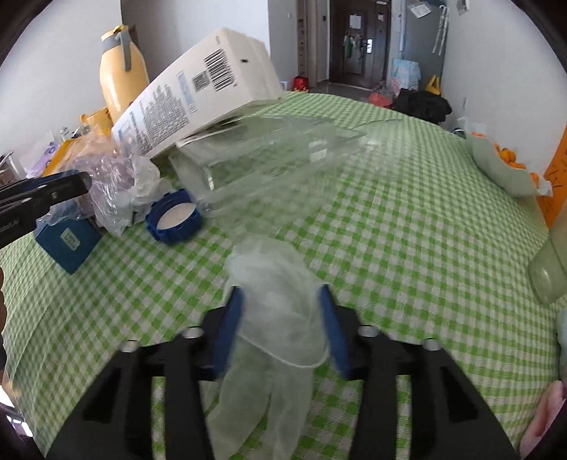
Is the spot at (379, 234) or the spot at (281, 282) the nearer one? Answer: The spot at (281, 282)
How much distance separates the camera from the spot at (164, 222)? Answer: Roughly 0.179 meters
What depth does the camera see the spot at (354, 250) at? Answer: Roughly 0.156 meters
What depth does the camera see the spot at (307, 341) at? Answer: Roughly 0.111 meters
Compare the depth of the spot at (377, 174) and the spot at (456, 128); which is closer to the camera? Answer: The spot at (377, 174)
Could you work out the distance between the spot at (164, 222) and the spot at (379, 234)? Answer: Roughly 0.185 meters
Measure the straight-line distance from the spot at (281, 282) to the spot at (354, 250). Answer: Roughly 0.062 meters
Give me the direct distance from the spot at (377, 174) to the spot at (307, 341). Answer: Roughly 0.188 meters
